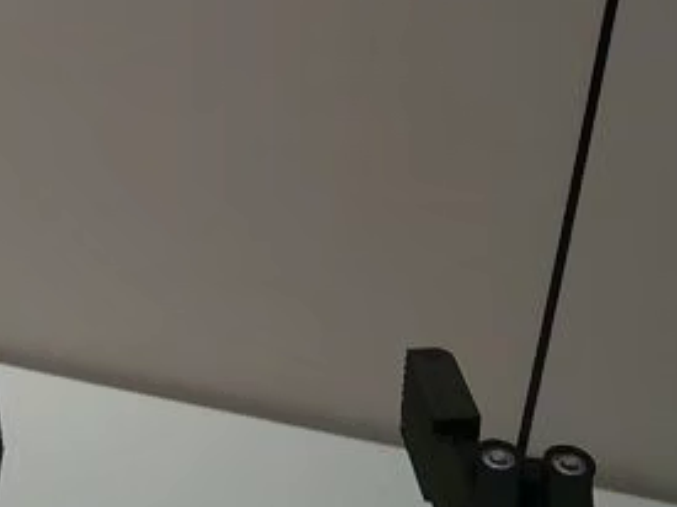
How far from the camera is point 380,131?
43.8cm

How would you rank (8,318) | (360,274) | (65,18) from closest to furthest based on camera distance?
(65,18), (360,274), (8,318)

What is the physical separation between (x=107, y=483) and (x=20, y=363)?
0.367 feet

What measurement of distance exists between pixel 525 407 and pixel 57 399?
0.23 meters

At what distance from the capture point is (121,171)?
45.9 centimetres

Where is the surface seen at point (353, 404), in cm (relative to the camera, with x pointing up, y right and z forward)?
(-7.4, 0.6, 49.9)

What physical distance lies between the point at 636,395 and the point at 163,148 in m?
0.25

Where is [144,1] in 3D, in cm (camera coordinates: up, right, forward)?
(11.4, -8.7, 42.3)

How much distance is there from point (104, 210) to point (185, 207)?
42 mm

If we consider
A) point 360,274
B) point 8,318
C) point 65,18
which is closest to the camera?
point 65,18

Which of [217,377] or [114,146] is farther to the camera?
[217,377]

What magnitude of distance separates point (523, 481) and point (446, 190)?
292mm

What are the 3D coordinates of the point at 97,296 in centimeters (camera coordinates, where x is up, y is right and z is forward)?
(-2.2, -12.3, 48.9)

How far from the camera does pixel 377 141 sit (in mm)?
441

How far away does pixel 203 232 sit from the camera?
0.47m

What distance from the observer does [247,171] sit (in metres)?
0.45

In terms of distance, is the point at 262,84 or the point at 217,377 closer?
the point at 262,84

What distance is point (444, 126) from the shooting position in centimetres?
43.5

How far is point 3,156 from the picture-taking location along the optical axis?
1.514 feet

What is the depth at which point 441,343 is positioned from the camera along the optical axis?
0.48 meters

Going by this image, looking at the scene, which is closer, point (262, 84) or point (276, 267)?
point (262, 84)

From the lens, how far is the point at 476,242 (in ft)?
1.50

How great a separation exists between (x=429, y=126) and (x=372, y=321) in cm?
10.1
